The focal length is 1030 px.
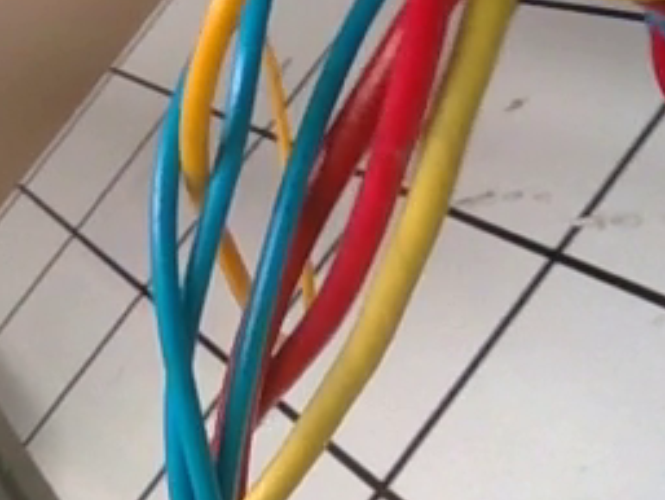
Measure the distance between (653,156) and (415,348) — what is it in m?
0.105

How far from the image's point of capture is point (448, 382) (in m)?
0.363

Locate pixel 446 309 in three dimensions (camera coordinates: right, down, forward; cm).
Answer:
(4.0, 2.2, 38.2)

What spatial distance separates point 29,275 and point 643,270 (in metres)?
0.374

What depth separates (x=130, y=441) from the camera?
449mm

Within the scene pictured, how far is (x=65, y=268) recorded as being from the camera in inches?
22.40

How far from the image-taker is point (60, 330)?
0.538m

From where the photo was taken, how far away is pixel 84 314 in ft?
1.742

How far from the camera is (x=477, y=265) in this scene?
0.384 meters

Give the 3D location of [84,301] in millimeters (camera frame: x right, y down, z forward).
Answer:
(-134, 28, 538)

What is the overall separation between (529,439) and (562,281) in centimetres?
5.7

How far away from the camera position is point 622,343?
1.084ft

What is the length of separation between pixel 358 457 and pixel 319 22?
0.265m

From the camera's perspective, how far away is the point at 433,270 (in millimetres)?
397

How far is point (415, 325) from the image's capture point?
0.386 m

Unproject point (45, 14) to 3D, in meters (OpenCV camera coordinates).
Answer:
(-0.207, -0.170, 0.715)
